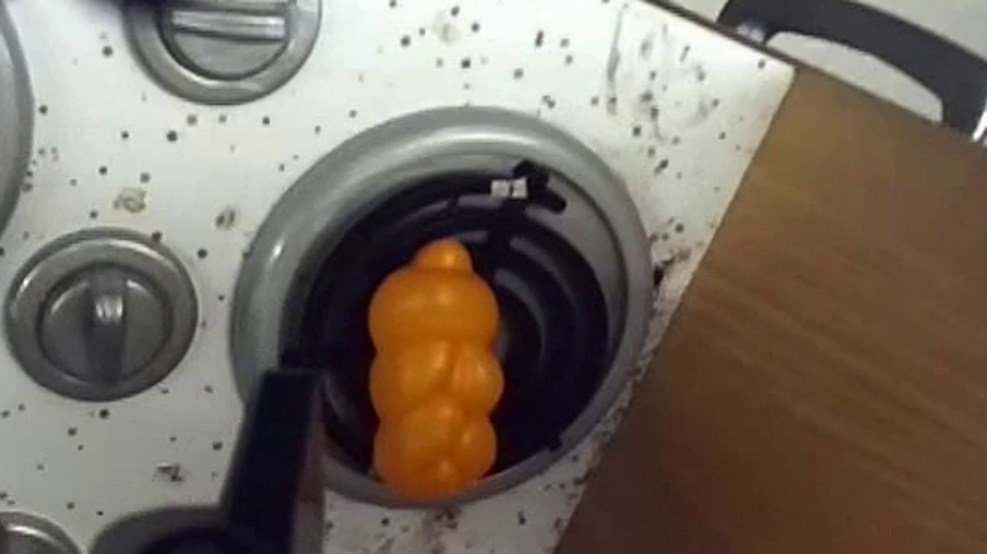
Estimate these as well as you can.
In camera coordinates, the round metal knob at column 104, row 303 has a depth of 14.8 in.
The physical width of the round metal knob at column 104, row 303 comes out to 2.0 in.
